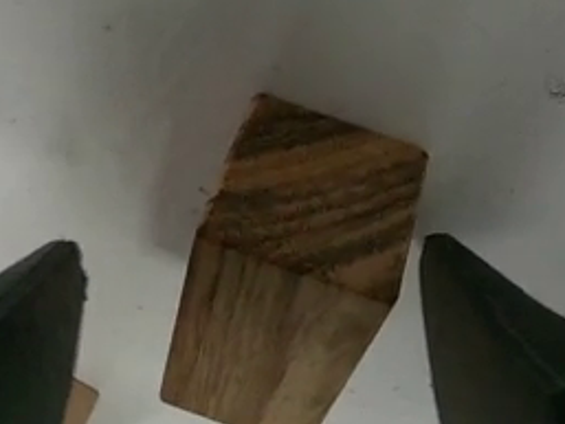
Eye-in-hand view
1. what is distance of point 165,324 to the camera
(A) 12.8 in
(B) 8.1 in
(B)
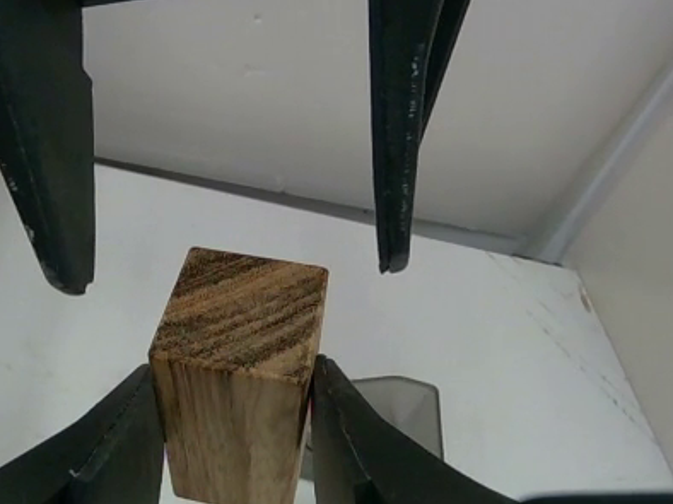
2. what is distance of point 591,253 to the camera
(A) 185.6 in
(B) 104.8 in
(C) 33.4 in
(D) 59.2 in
(C)
